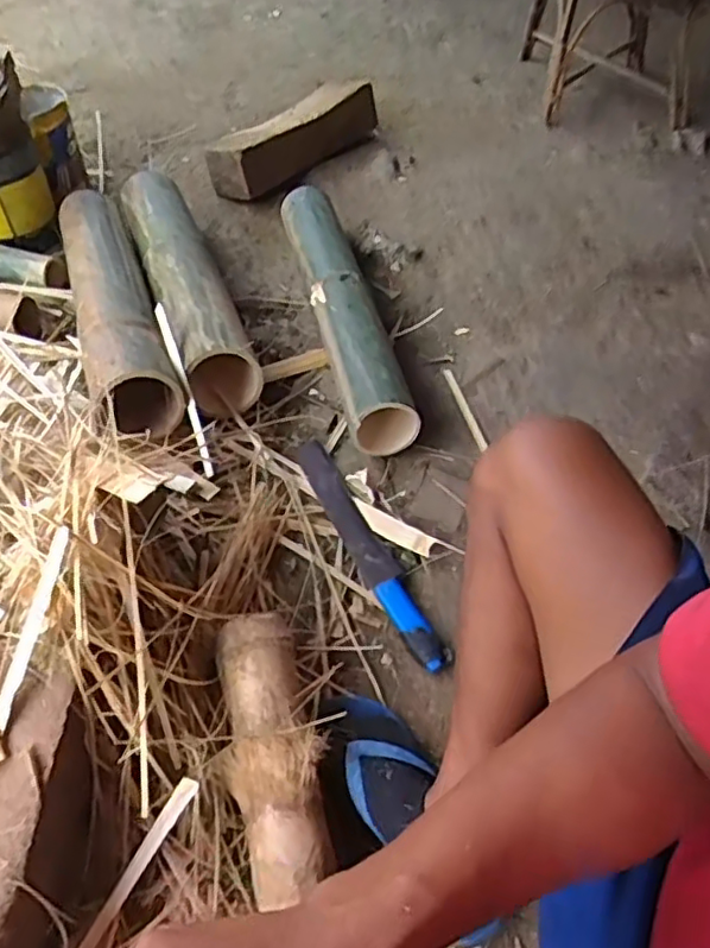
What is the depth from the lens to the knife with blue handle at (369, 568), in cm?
92.9
